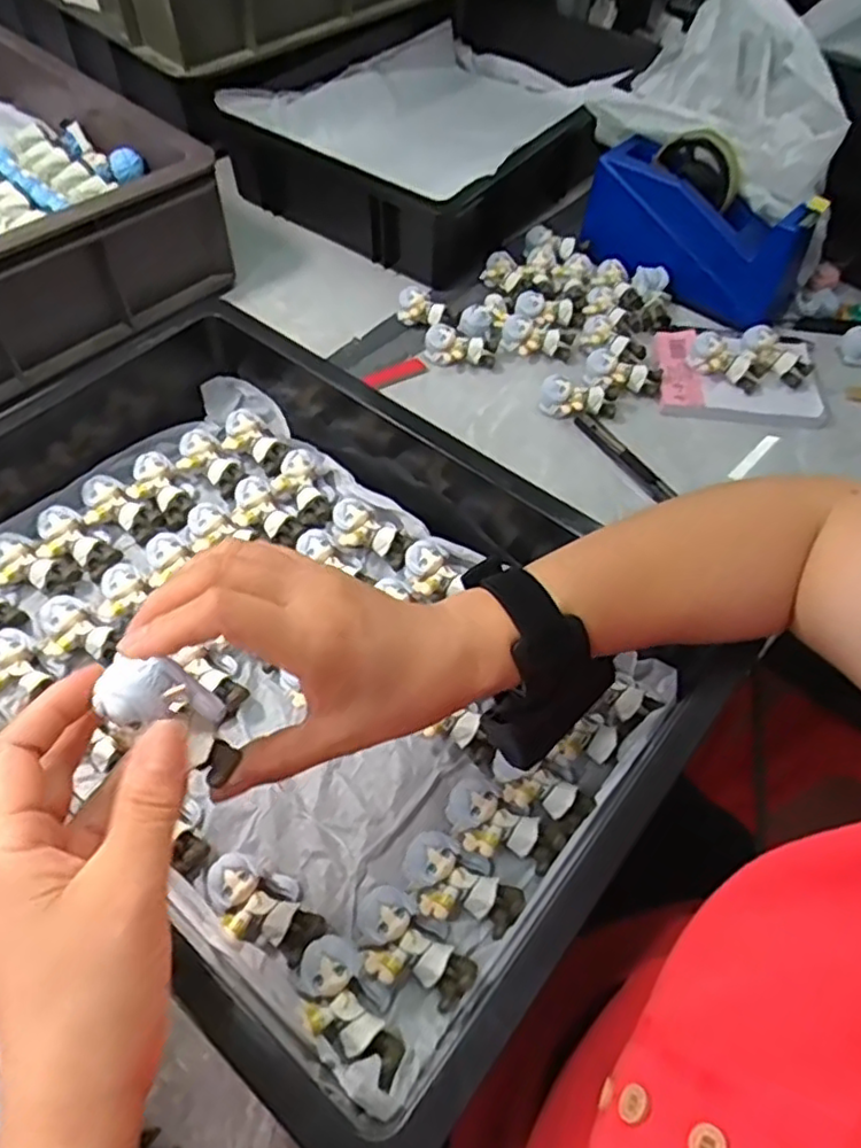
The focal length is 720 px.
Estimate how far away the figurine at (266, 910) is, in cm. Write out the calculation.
Opposite edges: (207, 871), (327, 933)
Actual span ≈ 7.0 cm
Span in pixels = √((327 - 207)² + (933 - 871)²) = 135 px
Distance from the camera = focal length × actual span / span in pixels = 720 × 7.0 / 135 = 37.3 cm
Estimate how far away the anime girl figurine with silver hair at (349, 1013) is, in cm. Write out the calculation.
Opposite edges: (310, 941), (389, 1092)
Actual span ≈ 7.9 cm
Span in pixels = √((389 - 310)² + (1092 - 941)²) = 170 px
Distance from the camera = focal length × actual span / span in pixels = 720 × 7.9 / 170 = 33.5 cm
